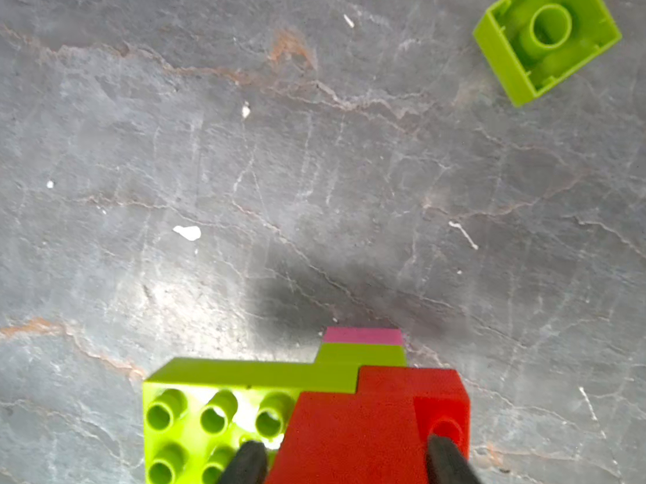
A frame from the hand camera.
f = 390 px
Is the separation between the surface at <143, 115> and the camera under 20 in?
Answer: Yes.
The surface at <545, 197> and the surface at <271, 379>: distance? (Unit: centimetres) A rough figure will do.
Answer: 12 cm.
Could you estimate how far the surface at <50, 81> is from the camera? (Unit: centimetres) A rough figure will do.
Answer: 17 cm.
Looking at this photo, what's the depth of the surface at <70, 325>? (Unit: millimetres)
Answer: 186 mm.
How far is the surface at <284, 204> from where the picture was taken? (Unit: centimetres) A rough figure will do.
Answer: 17 cm.
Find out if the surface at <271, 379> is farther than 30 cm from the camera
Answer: No.
